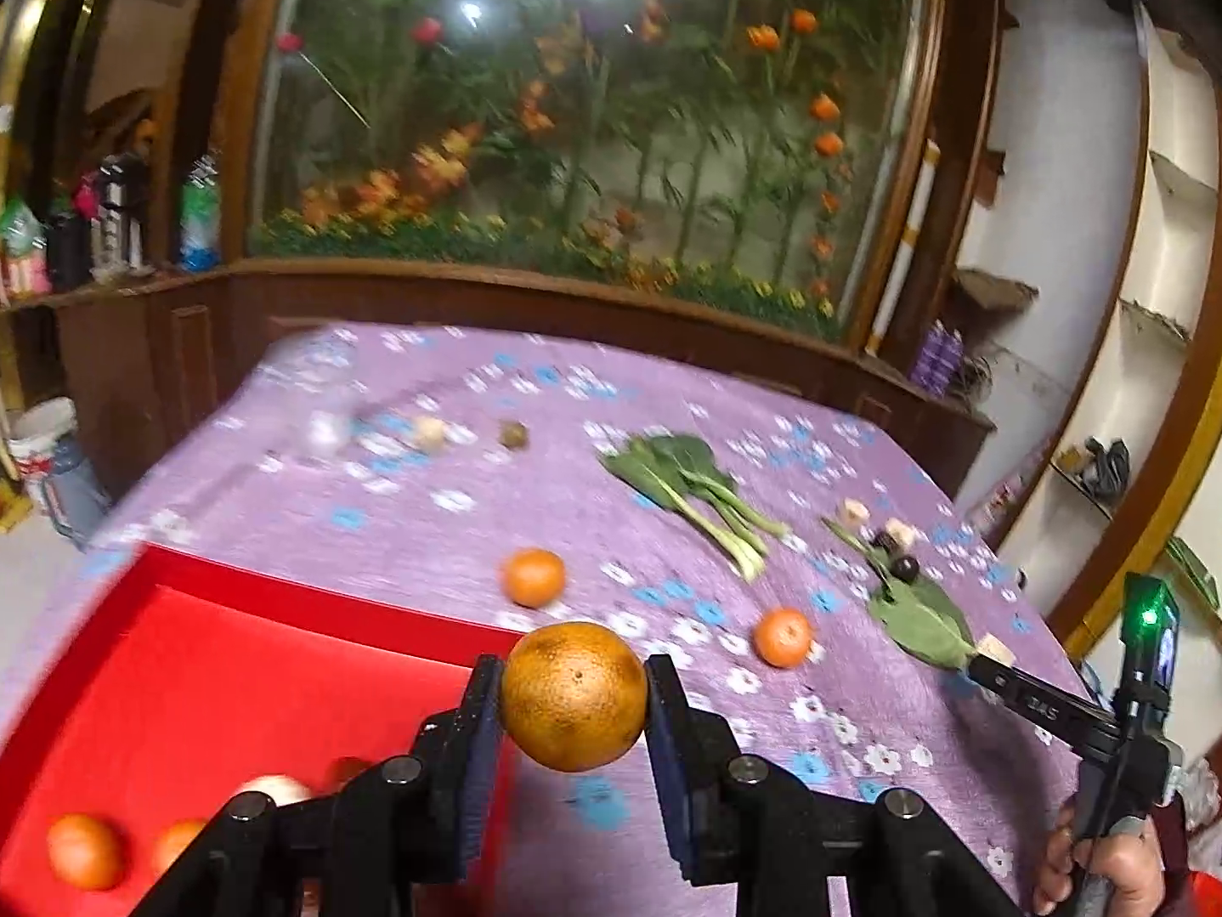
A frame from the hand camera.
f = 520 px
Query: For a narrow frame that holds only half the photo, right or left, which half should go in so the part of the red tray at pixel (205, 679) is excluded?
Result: right
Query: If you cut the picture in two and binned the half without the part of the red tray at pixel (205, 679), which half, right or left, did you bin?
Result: right
